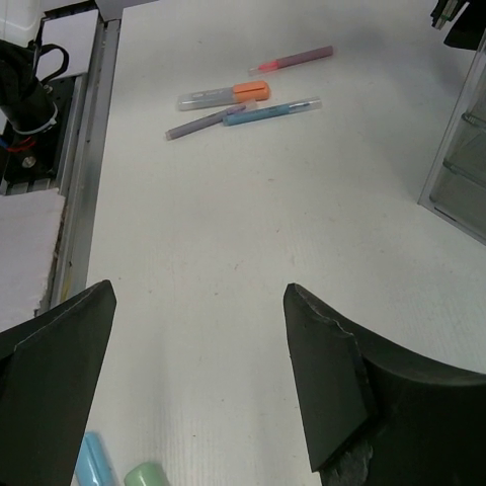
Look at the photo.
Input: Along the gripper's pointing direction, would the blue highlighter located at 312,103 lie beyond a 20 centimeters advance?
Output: Yep
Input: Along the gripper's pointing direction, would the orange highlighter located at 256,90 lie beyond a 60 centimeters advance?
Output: Nope
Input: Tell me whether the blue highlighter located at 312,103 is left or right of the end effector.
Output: I'd say right.
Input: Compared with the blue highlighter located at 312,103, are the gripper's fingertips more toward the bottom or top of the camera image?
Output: The gripper's fingertips are nearer the bottom of the camera image than the blue highlighter located at 312,103.
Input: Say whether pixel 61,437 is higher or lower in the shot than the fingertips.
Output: In the shot, pixel 61,437 appears lower than the fingertips.
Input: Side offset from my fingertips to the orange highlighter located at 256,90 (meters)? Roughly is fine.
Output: Approximately 0.06 meters right.
